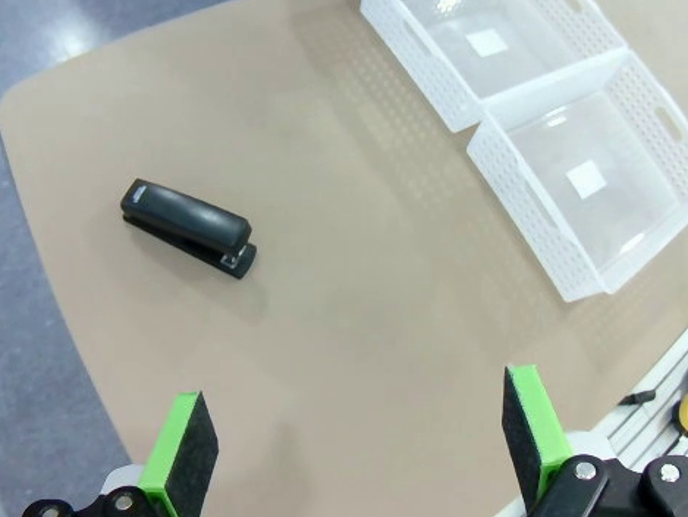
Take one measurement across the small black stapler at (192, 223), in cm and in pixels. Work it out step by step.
True size ≈ 12.3 cm
Edges: (126, 191), (255, 255)
Apparent size = √((255 − 126)² + (255 − 191)²) = 144 px
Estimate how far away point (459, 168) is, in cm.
53.6
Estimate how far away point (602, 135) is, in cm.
59.4
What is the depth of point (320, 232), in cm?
48.3
